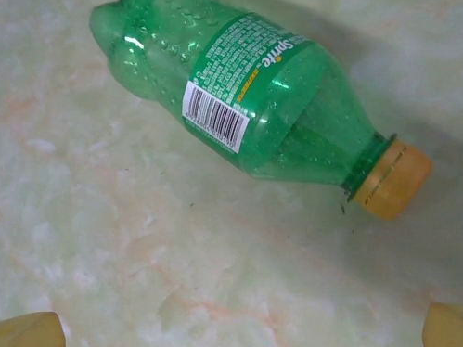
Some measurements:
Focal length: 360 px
### Should the gripper go down or up in the frame to widen its gap from the orange-capped green plastic bottle?
(A) down
(B) up
A

### Name the horizontal direction in the image that the orange cap at (x=403, y=169) should be moved to align with the gripper.
(A) left
(B) right
A

### Toward which side of the frame must the orange cap at (x=403, y=169) be moved to get to the orange-capped green plastic bottle? Pick left or right.
(A) left
(B) right
A

### If the orange-capped green plastic bottle is your reference, is the orange cap at (x=403, y=169) up or down in this image?
(A) up
(B) down
B

